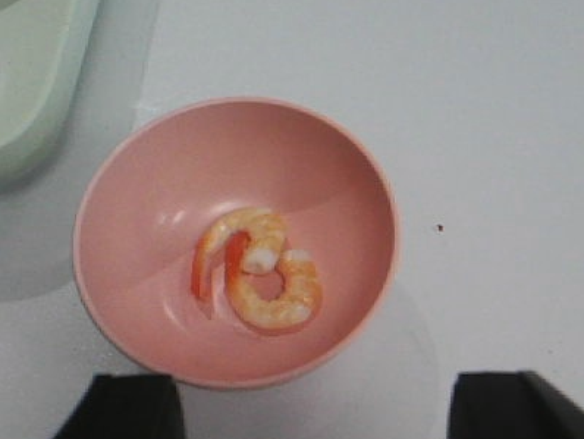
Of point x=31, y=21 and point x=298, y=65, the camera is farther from point x=298, y=65.
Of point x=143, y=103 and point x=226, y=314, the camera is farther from point x=143, y=103.
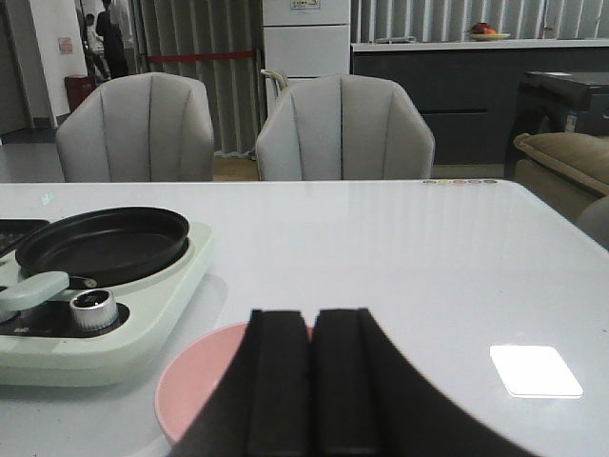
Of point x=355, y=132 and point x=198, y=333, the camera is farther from point x=355, y=132.
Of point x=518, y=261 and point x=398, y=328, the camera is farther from point x=518, y=261.
